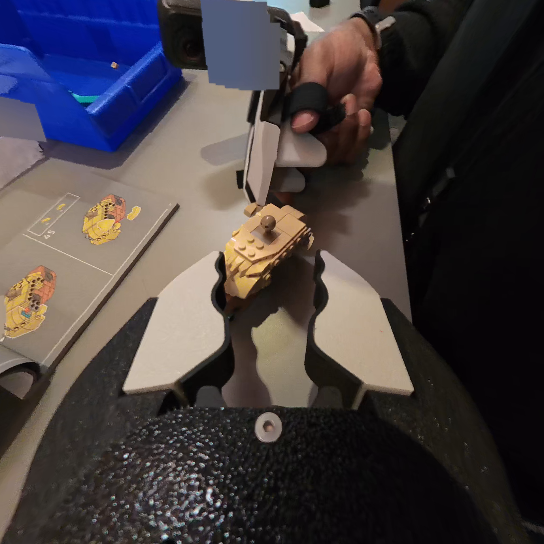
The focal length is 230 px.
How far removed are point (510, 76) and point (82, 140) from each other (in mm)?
391

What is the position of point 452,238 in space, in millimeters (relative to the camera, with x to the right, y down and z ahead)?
(127, -23, 160)

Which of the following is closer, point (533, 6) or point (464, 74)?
point (533, 6)

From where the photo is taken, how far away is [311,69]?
173 mm

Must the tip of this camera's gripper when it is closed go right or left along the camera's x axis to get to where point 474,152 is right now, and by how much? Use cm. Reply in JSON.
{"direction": "right", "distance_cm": 13.1}

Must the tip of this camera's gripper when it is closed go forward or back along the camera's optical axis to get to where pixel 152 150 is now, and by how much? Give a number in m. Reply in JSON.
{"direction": "forward", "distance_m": 0.139}

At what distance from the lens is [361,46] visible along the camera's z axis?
191 mm

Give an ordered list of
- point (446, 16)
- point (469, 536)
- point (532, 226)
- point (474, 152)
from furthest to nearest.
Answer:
point (446, 16), point (474, 152), point (532, 226), point (469, 536)

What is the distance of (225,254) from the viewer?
152 millimetres

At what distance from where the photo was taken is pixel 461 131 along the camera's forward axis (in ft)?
0.520

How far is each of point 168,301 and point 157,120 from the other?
0.329m

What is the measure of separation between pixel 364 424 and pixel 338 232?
19.2 centimetres

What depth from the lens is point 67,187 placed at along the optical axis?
0.843 feet

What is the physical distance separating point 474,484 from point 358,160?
283 millimetres

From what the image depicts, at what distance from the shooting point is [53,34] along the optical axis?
0.361m

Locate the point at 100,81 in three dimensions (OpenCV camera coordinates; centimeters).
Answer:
(-26.4, -29.3, 35.0)

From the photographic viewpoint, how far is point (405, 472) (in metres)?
0.043

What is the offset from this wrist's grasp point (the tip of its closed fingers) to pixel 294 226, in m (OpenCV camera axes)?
(0.016, -0.020, 0.013)

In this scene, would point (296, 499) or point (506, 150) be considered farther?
point (506, 150)

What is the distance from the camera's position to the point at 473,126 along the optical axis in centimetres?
15.0

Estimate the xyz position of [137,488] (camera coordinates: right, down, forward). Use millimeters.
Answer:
(-24, 39, 41)

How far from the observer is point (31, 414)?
0.531ft

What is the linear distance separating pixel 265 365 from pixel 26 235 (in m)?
0.267

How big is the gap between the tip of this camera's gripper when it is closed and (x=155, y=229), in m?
0.143

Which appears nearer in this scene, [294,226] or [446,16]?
[294,226]

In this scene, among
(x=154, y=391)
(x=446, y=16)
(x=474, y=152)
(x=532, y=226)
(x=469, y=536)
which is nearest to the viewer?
(x=469, y=536)

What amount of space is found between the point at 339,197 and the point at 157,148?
0.229 m
